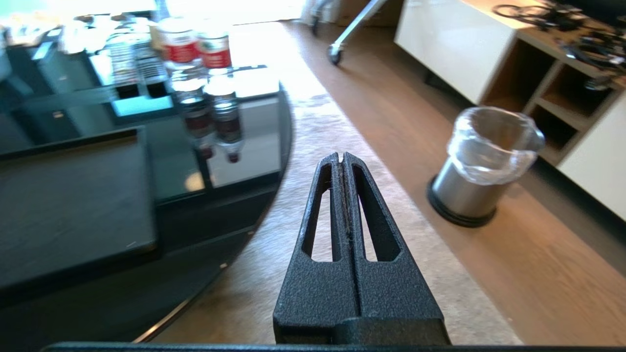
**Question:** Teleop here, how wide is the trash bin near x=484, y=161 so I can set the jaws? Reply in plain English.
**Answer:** Just about 19.6 centimeters.

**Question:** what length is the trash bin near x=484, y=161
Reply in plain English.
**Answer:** My estimate is 36.6 centimeters.

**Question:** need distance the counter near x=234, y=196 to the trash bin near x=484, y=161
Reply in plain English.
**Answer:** Close to 66.0 centimeters.

